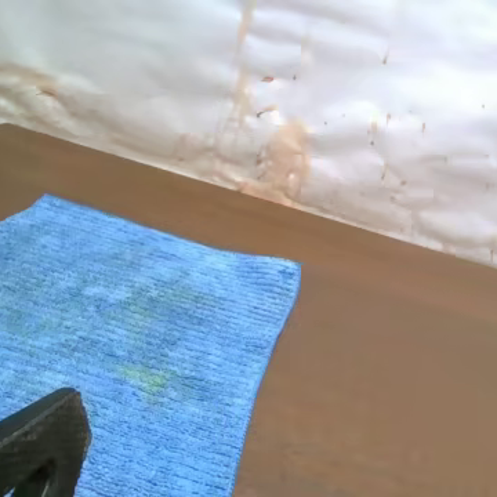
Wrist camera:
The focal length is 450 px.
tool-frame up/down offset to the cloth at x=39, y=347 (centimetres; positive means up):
-12.6
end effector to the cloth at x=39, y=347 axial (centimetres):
16.7
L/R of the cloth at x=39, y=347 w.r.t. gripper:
left
